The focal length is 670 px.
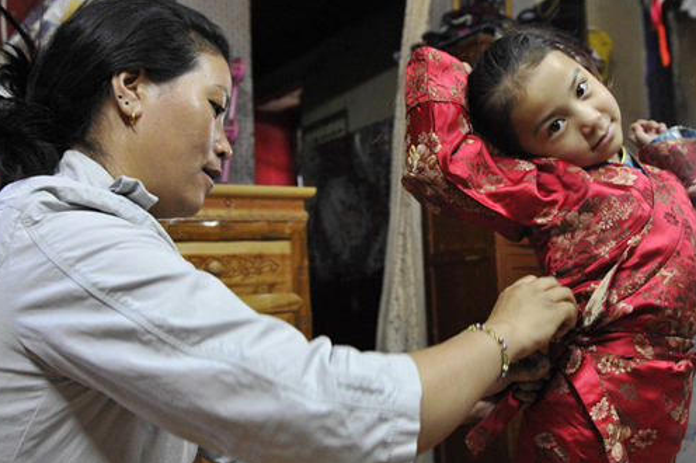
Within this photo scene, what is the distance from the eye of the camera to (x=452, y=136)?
40.8 inches

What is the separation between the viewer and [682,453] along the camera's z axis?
1396 mm

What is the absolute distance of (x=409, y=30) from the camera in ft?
10.4

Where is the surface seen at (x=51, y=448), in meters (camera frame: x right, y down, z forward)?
(-0.31, 0.23, 0.75)

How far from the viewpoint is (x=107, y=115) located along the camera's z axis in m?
0.90

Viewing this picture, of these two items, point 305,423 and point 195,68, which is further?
point 195,68

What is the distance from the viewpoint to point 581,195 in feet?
3.47

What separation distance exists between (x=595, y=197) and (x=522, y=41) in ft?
0.94

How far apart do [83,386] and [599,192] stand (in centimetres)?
79

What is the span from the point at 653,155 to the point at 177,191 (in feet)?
2.88

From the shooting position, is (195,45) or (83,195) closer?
(83,195)

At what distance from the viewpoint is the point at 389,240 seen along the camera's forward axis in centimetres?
310

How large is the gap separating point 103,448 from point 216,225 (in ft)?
3.65

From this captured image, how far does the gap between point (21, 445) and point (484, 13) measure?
2584mm

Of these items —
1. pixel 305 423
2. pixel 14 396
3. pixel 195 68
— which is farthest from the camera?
pixel 195 68

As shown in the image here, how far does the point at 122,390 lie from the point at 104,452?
165 millimetres

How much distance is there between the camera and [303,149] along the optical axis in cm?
515

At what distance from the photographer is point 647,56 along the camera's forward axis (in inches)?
147

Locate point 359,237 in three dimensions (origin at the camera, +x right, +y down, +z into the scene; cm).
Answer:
(8, 4, 408)

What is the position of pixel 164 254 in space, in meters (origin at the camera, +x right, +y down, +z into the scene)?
(-0.18, 0.02, 0.70)

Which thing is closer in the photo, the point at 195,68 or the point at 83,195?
the point at 83,195

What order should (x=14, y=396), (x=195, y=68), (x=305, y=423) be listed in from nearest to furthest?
(x=305, y=423) → (x=14, y=396) → (x=195, y=68)

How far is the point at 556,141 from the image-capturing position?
1.07 metres
